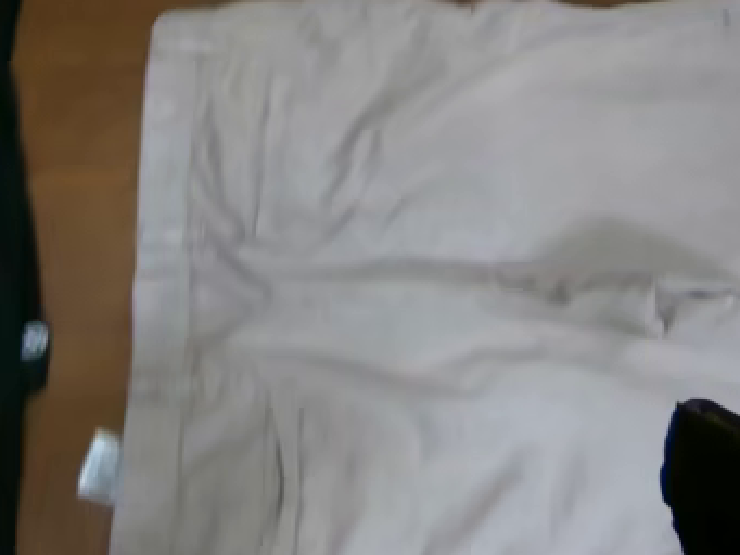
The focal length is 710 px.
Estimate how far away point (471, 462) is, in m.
0.493
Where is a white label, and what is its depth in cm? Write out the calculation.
Position in the image: (98, 484)
Edges: (97, 501), (102, 429)
Apparent size = √((102 − 97)² + (501 − 429)²) = 72 px
Actual size ≈ 4.6 cm
Depth = focal length × actual size / apparent size = 710 × 4.6 / 72 = 45.4 cm
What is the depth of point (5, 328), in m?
0.475
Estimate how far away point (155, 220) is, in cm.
51.8
